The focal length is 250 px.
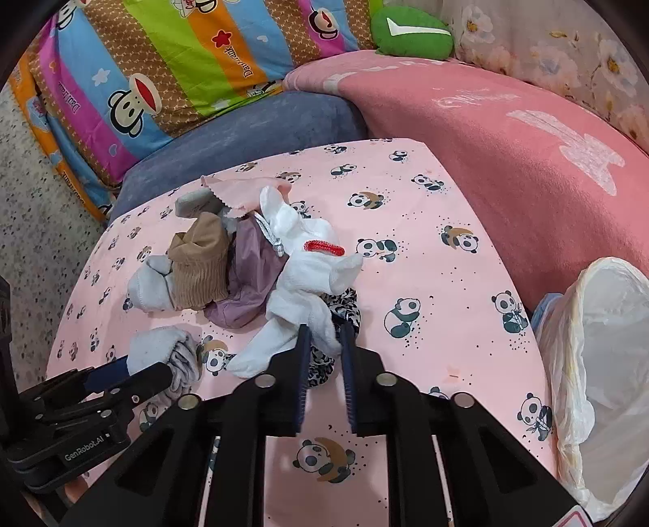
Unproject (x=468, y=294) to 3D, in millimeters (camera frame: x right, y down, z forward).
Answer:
(106, 16, 166)

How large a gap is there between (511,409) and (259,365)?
0.560 feet

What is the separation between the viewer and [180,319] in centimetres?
20.4

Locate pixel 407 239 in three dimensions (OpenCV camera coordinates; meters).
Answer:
(0.070, -0.029, 0.208)

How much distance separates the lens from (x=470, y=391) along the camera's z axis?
126 millimetres

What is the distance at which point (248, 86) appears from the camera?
0.699 metres

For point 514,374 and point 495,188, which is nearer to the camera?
point 514,374

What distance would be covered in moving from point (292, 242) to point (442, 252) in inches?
4.85

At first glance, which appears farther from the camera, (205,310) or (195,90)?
(195,90)

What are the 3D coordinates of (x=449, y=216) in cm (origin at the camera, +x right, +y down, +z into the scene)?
(11.7, -5.4, 21.5)

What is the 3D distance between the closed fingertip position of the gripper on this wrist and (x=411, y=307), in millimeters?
74

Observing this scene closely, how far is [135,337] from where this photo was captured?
0.155 m

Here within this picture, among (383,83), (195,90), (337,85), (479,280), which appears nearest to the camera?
(479,280)

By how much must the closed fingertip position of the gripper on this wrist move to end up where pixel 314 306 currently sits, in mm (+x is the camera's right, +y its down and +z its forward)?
(-7, -19, 1)

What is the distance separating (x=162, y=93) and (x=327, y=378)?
926mm

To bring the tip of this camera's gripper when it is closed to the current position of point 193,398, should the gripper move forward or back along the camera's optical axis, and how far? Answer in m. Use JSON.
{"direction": "back", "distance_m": 0.065}

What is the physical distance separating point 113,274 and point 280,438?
347 millimetres

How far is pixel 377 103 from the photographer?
439 mm

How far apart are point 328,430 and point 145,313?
21.9 cm

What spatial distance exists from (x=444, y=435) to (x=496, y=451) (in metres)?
0.020

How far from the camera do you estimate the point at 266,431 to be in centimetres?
6.4

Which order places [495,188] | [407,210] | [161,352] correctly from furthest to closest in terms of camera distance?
[495,188] > [407,210] > [161,352]

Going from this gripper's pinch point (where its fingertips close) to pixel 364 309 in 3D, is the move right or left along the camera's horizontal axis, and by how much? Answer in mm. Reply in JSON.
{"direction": "right", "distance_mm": 27}

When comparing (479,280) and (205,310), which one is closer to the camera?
(479,280)

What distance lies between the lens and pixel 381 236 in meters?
0.215

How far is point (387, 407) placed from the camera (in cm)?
6.9

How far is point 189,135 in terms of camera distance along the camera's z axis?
0.661m
